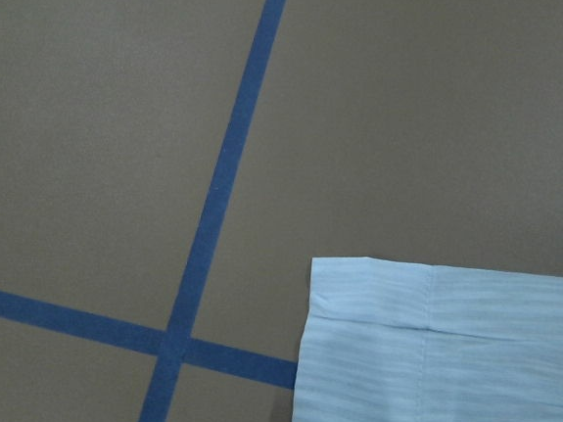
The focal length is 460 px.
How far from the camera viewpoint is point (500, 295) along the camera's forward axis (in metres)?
0.182

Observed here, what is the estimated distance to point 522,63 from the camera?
22.0 cm

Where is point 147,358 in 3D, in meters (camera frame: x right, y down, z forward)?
(-0.052, 0.058, 0.178)

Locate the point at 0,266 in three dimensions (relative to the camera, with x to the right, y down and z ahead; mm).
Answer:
(-117, 23, 191)

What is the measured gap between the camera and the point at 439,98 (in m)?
0.214

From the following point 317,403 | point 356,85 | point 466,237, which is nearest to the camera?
point 317,403

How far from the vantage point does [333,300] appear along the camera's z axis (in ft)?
0.599

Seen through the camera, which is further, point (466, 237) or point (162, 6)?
point (162, 6)

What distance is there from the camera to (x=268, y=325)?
0.181m

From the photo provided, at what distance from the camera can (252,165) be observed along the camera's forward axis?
204 mm

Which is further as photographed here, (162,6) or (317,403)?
(162,6)

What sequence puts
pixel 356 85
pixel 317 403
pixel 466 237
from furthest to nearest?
pixel 356 85
pixel 466 237
pixel 317 403

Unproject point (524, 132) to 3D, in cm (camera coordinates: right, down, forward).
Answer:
(11.1, -3.6, 20.7)

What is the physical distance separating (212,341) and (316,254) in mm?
55

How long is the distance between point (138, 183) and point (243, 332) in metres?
0.080

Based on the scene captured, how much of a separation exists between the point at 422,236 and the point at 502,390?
66 millimetres

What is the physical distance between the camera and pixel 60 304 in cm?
18.5

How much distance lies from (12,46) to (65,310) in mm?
138

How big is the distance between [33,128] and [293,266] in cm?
13.6

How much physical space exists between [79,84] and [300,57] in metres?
0.107

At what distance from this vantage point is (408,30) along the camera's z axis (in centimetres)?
22.8

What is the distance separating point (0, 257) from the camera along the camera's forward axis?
19.2 cm

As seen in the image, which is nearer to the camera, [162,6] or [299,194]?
[299,194]
